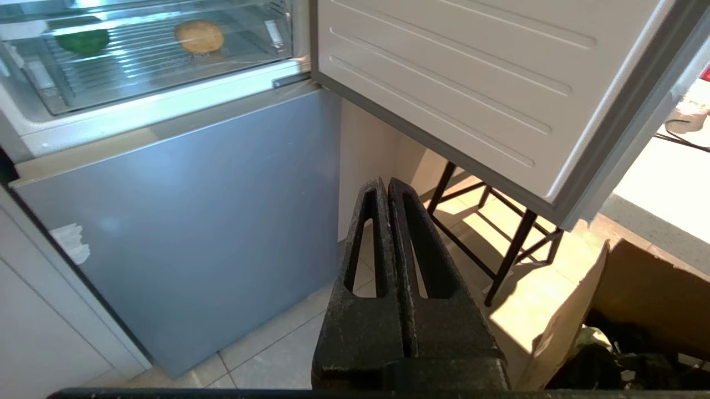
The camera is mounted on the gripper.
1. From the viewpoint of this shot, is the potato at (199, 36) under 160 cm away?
Yes.
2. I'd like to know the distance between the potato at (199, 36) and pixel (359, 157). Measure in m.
Approximately 0.582 m.
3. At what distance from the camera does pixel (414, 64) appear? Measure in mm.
Approximately 555 mm.
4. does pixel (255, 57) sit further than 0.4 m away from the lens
Yes.
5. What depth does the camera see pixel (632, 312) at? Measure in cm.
Approximately 110.3 cm.
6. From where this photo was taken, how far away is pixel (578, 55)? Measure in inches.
Approximately 15.3 in.
